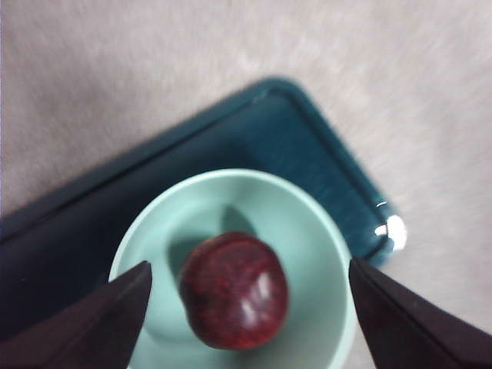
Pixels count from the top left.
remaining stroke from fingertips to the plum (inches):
1.2
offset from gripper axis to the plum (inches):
0.1 to the left and 1.7 down
